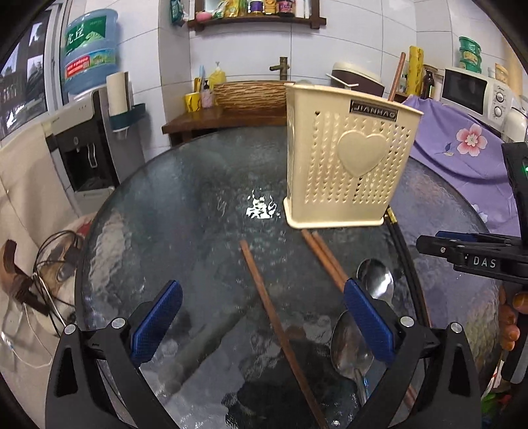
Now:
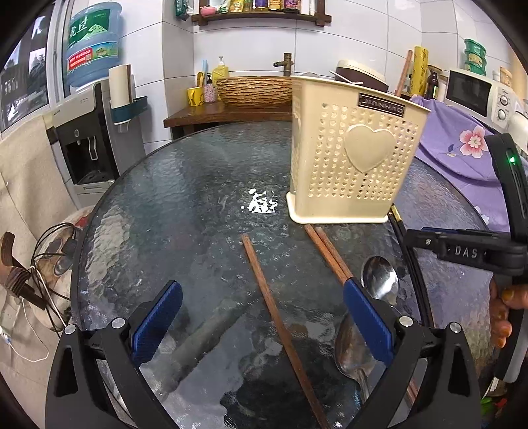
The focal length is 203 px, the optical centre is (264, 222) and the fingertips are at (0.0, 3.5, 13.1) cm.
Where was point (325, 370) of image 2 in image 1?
[322, 370]
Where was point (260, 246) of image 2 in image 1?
[258, 251]
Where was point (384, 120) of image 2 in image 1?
[377, 126]
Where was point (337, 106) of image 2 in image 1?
[329, 113]
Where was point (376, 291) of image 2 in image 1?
[372, 293]
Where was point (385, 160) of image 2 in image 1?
[379, 165]
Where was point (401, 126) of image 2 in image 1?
[394, 130]
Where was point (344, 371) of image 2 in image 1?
[340, 371]
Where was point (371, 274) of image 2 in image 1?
[366, 276]
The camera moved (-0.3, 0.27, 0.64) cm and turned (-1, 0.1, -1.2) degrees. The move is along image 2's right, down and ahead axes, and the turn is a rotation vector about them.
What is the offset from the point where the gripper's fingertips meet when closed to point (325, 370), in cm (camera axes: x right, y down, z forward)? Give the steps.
Same point in image 1: (322, 370)
Lens distortion: too large to triangulate
Depth ≈ 11.5 cm
Right of the camera ≈ 4.5 cm
Down from the camera ≈ 10.9 cm
From the fingertips = (right, down, depth) − fingertips = (4.5, 10.9, 11.5) − (0.0, 3.5, 13.1) = (4.5, 7.4, -1.6) cm
Would the fingertips close on that exact spot? no
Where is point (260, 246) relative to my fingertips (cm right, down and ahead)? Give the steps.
Same point in image 1: (258, 251)
Lens distortion: small
With the camera's turn undone = (258, 251) rotated by (1, -0.1, 1.2) degrees = (257, 247)
Shift in x = 257 − 260 = -3 px, too small to triangulate
Depth ≈ 20.8 cm
Right of the camera = (x − centre x) × depth / focal length = (260 − 264) × 20.8 / 203 = -0.4 cm
Down from the camera = (y − centre y) × depth / focal length = (246 − 222) × 20.8 / 203 = 2.5 cm
From the fingertips = (right, down, depth) − fingertips = (-0.4, 2.5, 20.8) − (0.0, 3.5, 13.1) = (-0.4, -1.0, 7.7) cm
Would the fingertips close on that exact spot? no
